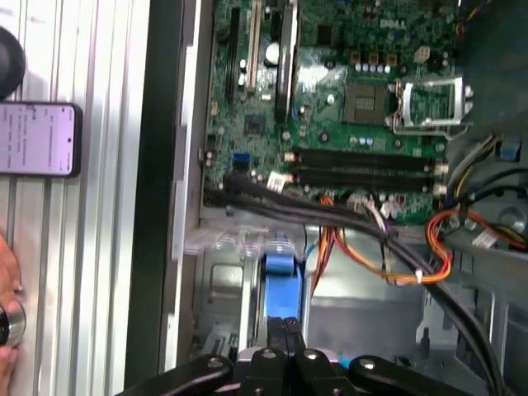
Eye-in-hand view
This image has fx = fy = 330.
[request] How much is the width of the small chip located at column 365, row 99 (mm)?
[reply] About 39 millimeters.
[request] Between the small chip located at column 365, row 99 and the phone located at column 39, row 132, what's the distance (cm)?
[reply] About 34.2 centimeters.
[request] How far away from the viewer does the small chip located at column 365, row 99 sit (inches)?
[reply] About 13.0 inches.
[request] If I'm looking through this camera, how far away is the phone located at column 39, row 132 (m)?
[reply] About 0.340 meters.
